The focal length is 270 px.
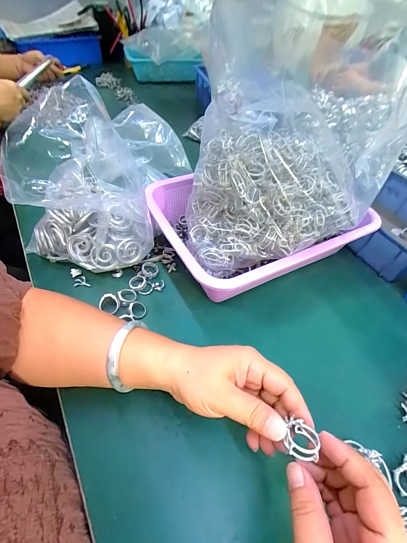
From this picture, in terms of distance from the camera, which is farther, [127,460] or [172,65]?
[172,65]

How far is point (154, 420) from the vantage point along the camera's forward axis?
26.9cm

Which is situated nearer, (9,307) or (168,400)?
(9,307)

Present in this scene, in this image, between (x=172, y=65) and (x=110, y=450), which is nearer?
(x=110, y=450)

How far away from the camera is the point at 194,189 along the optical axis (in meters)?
0.340

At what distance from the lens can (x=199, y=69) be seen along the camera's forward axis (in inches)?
33.71

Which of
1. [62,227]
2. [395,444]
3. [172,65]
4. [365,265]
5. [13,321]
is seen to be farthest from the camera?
[172,65]

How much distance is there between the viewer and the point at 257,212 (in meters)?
0.310

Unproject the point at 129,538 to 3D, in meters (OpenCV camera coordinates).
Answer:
(-0.059, 0.213, 0.212)

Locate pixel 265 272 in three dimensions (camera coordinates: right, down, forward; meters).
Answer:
(0.070, 0.001, 0.302)

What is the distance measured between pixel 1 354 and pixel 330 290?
0.401 metres

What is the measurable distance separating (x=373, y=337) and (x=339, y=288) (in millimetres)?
84

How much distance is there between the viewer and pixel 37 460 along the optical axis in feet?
0.623

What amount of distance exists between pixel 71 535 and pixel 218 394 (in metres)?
0.143

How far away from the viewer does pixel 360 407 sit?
0.960ft

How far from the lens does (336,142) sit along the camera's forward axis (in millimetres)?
689

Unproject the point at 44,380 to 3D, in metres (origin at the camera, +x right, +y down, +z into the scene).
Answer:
(-0.155, 0.105, 0.259)

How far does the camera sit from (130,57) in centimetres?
77.8

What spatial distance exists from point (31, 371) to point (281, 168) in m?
0.332

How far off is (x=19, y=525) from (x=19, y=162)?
0.284 m

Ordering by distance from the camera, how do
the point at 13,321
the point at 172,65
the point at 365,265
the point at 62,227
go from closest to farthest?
the point at 13,321, the point at 62,227, the point at 365,265, the point at 172,65

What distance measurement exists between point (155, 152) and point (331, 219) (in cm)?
33.9

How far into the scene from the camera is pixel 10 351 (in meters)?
0.228
